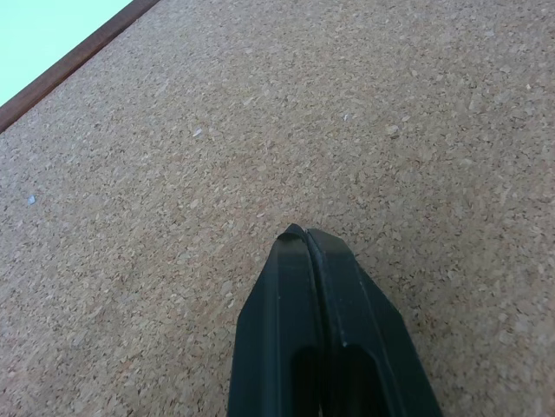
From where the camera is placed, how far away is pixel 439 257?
0.096 m

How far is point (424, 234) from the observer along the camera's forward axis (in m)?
0.100

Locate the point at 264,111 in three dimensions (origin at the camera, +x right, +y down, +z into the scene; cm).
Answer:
(-0.5, -4.1, 14.3)

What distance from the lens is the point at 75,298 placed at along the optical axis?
0.384 feet

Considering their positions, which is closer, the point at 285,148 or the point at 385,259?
the point at 385,259

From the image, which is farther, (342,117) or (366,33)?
(366,33)

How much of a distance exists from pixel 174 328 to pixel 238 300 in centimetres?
2.1

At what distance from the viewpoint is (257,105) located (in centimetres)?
14.6

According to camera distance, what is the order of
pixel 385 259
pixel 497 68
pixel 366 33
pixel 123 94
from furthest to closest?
1. pixel 123 94
2. pixel 366 33
3. pixel 497 68
4. pixel 385 259

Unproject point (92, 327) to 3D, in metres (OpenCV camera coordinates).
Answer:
(-0.059, 0.038, 0.110)

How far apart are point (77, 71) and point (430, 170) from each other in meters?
0.201

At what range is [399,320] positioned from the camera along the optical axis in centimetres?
7.0

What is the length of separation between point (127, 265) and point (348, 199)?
7.9 cm

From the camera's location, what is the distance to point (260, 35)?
0.174 meters

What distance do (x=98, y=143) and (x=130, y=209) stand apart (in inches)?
1.91

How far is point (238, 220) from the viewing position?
0.118 m

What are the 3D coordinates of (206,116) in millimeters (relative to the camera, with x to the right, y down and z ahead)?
(-31, -41, 150)

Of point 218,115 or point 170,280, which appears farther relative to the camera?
point 218,115

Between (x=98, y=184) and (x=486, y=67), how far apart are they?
0.530 feet

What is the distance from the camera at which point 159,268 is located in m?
0.115

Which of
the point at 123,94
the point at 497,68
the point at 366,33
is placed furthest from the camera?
the point at 123,94

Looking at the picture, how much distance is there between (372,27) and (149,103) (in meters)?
0.111

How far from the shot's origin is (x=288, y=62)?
157 mm
